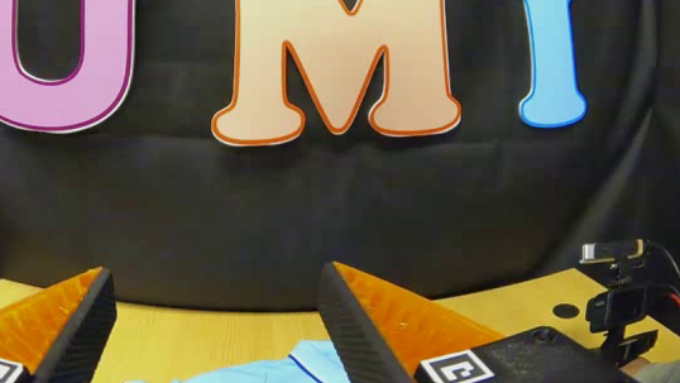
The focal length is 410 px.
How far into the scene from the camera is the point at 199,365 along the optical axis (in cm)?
45.1

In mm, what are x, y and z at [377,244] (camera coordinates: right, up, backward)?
(56, -87, -577)

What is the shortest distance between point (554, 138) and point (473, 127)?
17.0 cm

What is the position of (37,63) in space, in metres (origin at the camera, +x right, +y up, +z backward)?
(-0.371, 0.168, -0.372)

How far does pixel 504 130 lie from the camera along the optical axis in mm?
568

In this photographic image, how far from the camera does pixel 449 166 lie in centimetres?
55.9

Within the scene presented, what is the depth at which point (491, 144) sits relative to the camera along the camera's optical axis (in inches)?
22.32

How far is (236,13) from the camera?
0.428 meters

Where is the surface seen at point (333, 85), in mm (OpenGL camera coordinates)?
(-6, 147, -484)

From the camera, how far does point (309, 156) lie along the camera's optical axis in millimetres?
505

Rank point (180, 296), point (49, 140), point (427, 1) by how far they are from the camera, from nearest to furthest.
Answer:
point (49, 140), point (427, 1), point (180, 296)

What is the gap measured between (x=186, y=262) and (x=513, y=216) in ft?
1.632

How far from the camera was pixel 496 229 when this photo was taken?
0.614 meters

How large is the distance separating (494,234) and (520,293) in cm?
15.1

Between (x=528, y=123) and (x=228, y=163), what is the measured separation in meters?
0.448

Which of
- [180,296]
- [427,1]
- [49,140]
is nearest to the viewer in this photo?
[49,140]

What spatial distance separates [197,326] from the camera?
525 mm

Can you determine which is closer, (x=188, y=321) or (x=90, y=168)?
(x=90, y=168)

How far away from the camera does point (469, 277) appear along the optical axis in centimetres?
64.4

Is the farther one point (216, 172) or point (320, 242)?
point (320, 242)

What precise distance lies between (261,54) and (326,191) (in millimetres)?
214

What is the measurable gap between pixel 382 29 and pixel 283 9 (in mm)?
133

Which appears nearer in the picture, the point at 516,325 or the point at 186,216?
the point at 186,216
